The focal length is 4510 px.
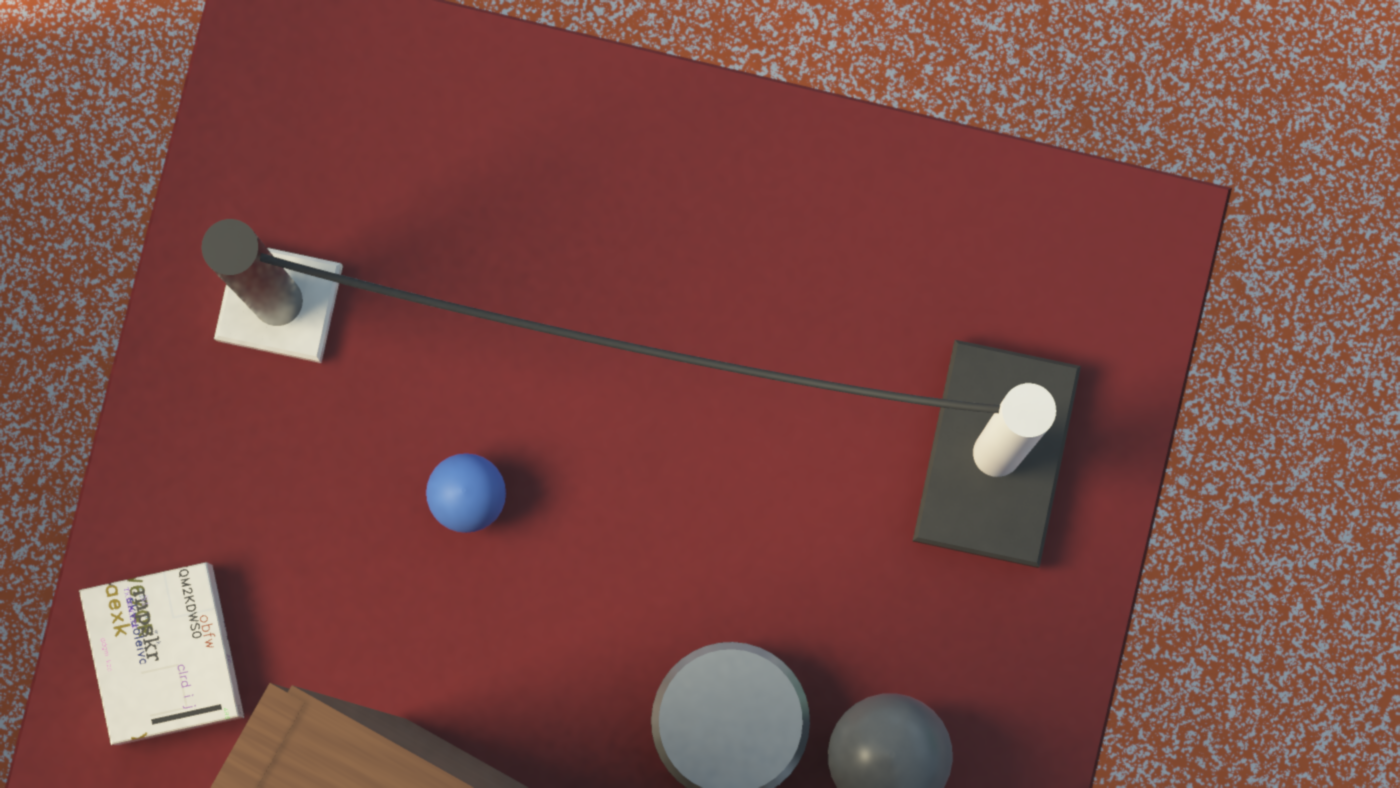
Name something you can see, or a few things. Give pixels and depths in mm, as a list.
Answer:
- box [161,653]: 2431 mm

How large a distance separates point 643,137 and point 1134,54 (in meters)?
0.918

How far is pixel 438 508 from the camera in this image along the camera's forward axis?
243.0cm

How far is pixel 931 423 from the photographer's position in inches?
97.15

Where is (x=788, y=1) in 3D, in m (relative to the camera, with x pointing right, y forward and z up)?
(0.065, 3.330, 0.289)

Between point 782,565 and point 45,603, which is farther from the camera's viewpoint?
point 45,603

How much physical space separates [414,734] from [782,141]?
1.529 ft

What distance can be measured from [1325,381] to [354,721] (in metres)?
1.607

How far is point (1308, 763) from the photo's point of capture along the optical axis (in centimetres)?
327.5

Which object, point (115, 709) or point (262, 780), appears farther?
point (115, 709)

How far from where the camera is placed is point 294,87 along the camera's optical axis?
2487mm

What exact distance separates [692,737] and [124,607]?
1.031 feet

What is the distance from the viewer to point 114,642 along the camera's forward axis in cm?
243.1

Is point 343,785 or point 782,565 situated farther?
point 782,565

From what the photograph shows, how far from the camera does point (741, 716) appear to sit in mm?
2418

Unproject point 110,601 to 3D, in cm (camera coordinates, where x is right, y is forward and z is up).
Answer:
(-31.8, 243.3, -11.2)

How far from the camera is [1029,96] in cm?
332.2

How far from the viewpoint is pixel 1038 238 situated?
247.7cm
